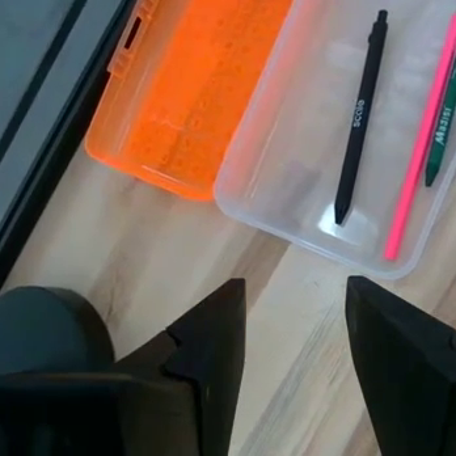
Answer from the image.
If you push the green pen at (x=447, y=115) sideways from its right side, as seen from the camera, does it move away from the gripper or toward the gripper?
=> Toward the gripper.
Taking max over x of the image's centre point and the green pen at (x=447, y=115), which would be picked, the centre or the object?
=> The object.
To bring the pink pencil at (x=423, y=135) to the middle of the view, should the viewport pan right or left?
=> Right.
